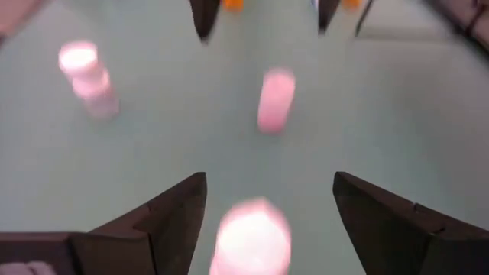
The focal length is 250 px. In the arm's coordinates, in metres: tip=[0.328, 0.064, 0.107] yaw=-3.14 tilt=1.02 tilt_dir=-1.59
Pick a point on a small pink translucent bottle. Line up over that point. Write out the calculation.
Small pink translucent bottle: pixel (254, 247)
Spot straight below the gripper: (251, 250)
Error right in the picture: about -0.004 m
Error up in the picture: about -0.019 m
Picture right, in the arm's axes = (cos(yaw), sin(yaw)) = (cos(-3.14), sin(-3.14)) = (-1.000, -0.002)
Picture up, in the arm's axes = (-sin(yaw), cos(yaw)) = (0.002, -1.000)
Move = error right * picture right + error up * picture up = -0.004 * (-1.000, -0.002) + (-0.019) * (0.002, -1.000) = (0.004, 0.019) m
Goal = tip + move = (0.328, 0.064) + (0.004, 0.019) = (0.332, 0.083) m
Distance to move = sqrt(0.004^2 + 0.019^2) = 0.019 m
Lined up before the move (within 0.02 m)? 0.019 < 0.02, so yes
